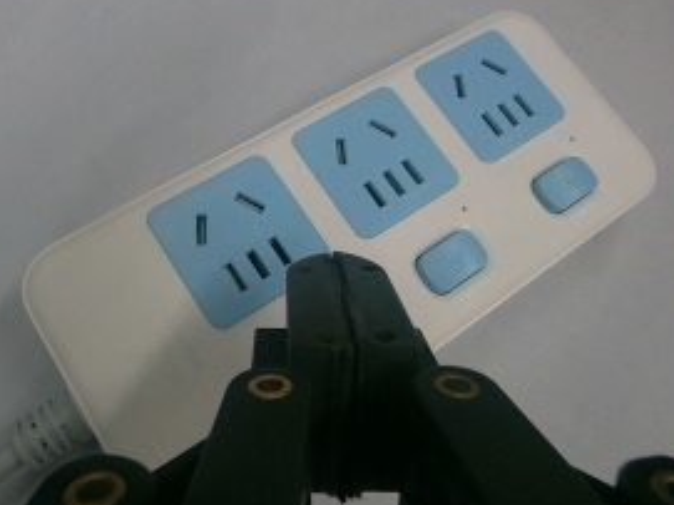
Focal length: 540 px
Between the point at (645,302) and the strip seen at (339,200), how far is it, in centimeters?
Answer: 11.3 cm
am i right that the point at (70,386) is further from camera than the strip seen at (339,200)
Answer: no
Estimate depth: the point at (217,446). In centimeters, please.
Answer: 5.9 cm
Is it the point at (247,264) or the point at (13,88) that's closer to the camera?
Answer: the point at (247,264)
